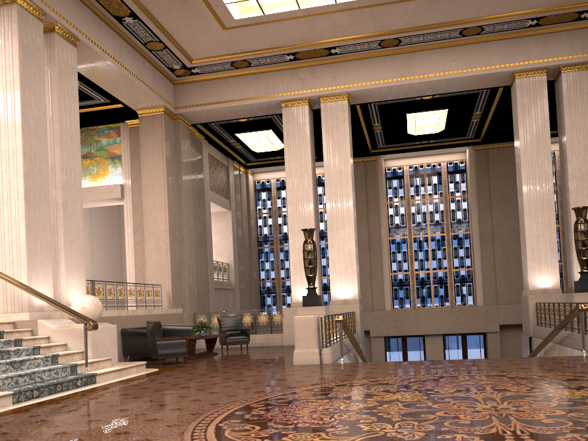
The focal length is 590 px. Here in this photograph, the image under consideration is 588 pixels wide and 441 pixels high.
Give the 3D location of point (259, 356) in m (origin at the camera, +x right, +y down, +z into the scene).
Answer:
(-0.69, 2.73, 11.55)

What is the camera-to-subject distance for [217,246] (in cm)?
2066

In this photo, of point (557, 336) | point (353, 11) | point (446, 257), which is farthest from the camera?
point (446, 257)

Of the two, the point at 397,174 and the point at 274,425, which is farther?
the point at 397,174

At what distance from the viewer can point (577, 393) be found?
5445 mm

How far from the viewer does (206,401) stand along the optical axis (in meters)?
6.03

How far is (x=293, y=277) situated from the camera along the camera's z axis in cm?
1511

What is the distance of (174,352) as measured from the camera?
10644 millimetres

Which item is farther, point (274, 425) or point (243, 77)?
point (243, 77)

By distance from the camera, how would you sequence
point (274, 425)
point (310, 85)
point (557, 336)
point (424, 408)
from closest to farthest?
point (274, 425) → point (424, 408) → point (557, 336) → point (310, 85)

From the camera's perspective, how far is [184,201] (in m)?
16.1

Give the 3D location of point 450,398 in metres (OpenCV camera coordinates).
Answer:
(1.51, 1.71, 5.49)

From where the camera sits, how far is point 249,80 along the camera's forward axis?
52.1 feet

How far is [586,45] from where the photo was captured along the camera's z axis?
1428cm

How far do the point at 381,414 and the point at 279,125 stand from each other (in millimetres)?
14161

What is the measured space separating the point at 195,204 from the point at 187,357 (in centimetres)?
636

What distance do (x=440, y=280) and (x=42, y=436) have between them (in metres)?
18.5

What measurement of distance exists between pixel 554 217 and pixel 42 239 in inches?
441

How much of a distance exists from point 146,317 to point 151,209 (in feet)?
10.8

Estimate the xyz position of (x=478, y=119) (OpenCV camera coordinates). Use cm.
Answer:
(573, -310, 1874)

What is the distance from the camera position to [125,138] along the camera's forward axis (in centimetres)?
1666

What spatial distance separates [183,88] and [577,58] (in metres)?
9.78

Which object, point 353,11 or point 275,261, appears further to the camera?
point 275,261
